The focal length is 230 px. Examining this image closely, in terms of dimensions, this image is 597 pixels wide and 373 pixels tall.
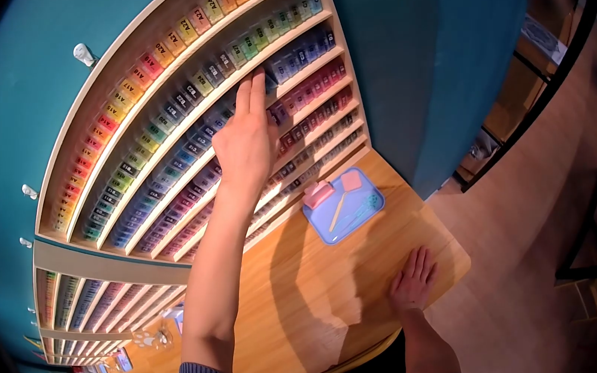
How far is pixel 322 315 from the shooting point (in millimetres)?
542

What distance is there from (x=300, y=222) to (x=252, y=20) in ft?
1.71

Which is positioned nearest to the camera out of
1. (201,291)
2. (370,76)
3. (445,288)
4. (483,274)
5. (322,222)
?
(201,291)

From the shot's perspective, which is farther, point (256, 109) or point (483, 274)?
point (483, 274)

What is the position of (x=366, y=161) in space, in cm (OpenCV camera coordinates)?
(18.8, -6.9, 62.2)

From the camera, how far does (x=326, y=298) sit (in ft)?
1.82

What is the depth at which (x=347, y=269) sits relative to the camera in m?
0.56

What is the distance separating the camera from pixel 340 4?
0.790ft

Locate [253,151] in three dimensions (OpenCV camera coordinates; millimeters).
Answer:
(-55, -42, 272)

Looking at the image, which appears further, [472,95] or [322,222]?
[322,222]

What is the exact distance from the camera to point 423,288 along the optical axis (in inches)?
17.73

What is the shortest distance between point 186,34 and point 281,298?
2.088 feet

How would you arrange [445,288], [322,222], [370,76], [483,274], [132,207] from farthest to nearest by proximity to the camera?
[483,274]
[322,222]
[445,288]
[370,76]
[132,207]

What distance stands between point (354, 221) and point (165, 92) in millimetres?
513

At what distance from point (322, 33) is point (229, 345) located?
0.48 meters

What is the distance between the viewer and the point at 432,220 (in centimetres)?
51.6

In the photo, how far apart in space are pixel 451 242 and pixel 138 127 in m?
0.69

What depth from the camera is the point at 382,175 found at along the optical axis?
0.60m

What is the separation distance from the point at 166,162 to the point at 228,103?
0.13 m

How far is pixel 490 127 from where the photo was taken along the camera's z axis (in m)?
0.64

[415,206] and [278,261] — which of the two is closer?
[415,206]

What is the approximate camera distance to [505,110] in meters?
0.58

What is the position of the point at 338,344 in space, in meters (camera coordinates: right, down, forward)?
(0.098, 0.420, 0.500)
